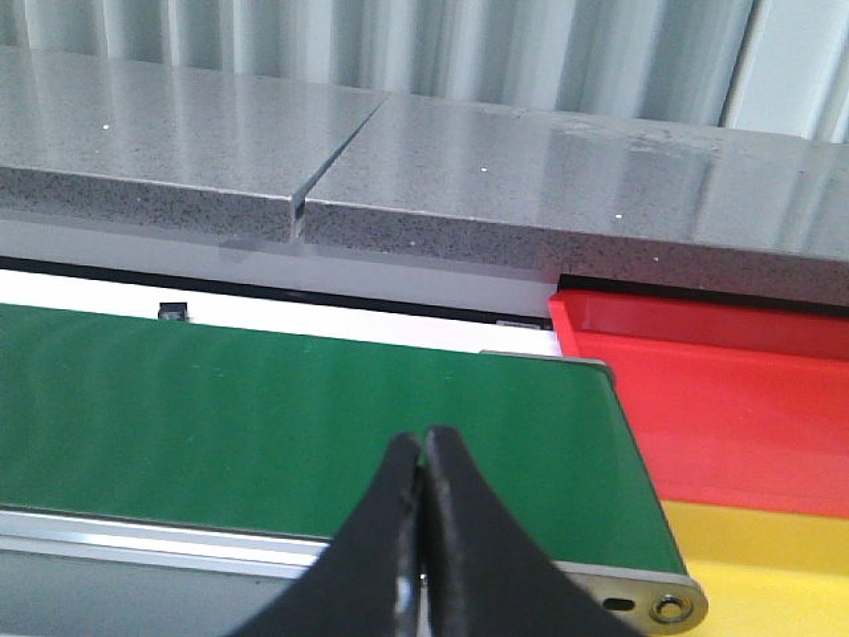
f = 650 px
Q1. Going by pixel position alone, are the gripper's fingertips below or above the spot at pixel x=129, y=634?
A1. above

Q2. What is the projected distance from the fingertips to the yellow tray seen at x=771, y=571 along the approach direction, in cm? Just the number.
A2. 17.2

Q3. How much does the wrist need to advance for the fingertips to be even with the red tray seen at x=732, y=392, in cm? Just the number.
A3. 34.3

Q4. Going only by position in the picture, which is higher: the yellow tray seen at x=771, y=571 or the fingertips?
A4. the fingertips

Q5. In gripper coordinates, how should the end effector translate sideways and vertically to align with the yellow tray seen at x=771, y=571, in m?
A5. right: 0.176 and down: 0.176

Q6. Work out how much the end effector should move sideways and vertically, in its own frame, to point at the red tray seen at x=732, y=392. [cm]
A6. right: 22.9 and down: 16.5

